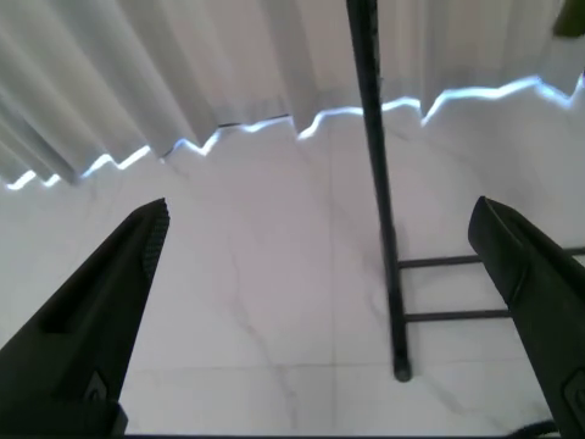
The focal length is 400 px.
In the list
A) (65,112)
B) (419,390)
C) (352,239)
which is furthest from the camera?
(65,112)

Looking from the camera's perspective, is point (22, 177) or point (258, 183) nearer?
point (258, 183)

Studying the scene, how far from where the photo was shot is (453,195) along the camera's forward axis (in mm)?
1084

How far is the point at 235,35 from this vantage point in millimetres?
1161

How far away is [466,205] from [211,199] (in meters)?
0.750

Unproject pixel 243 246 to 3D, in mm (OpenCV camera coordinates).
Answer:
(-139, 78, 1131)

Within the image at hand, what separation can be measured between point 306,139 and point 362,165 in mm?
239

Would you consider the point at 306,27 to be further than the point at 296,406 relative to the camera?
Yes

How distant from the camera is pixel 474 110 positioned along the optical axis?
126.1 cm

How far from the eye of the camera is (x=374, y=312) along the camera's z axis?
93.1 cm

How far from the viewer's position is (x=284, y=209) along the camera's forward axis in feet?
3.860

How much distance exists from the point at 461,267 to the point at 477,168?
325mm

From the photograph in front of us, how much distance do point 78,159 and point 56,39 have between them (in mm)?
479

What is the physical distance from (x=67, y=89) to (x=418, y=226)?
3.687ft

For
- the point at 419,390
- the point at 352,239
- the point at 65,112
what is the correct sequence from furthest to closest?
1. the point at 65,112
2. the point at 352,239
3. the point at 419,390

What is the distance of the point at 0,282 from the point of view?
4.231 ft

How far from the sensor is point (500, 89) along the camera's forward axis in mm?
1270

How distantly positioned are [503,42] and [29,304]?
63.78 inches

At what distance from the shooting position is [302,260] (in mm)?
1057

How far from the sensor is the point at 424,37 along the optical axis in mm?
1115

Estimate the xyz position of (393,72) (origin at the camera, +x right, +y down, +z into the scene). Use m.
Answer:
(0.322, -0.469, 1.269)

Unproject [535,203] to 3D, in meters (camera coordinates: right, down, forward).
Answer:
(0.621, -0.042, 1.014)
